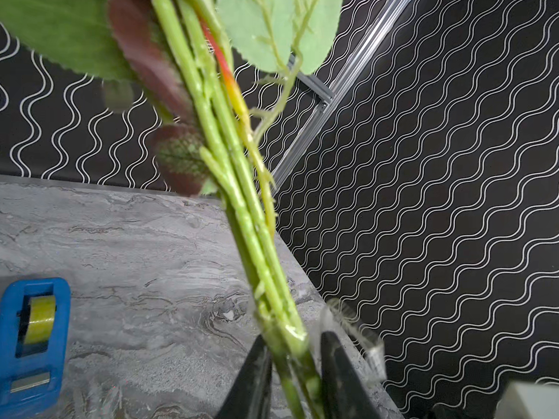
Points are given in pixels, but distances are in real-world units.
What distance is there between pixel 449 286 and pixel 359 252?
0.665ft

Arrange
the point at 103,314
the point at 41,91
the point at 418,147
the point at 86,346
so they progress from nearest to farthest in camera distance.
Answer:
the point at 86,346 < the point at 103,314 < the point at 41,91 < the point at 418,147

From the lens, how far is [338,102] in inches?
27.45

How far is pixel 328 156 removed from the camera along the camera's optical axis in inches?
27.98

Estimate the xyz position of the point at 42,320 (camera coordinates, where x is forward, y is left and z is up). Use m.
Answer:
(0.267, 0.232, -0.102)

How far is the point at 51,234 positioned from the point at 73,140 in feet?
0.503

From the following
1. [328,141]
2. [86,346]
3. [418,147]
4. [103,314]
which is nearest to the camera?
[86,346]

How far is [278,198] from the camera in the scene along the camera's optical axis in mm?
834

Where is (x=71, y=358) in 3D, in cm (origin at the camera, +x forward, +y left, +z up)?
(30.4, 23.3, -15.7)

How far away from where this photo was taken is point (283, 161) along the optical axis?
767 millimetres

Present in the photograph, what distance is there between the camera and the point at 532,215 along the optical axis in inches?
15.85

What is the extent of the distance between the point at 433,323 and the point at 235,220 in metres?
0.589

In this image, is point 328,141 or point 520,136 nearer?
point 520,136

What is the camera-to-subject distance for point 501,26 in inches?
17.77

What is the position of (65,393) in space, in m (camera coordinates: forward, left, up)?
(0.282, 0.221, -0.180)

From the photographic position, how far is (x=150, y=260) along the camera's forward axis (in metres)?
0.445

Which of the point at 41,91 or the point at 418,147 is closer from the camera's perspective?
the point at 41,91

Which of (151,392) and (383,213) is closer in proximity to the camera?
(151,392)

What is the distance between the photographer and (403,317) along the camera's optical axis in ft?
1.769

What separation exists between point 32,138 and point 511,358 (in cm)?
86.4

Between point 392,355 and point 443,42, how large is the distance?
67.6 centimetres

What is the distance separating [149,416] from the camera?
0.305 m

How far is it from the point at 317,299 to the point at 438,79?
0.560 metres
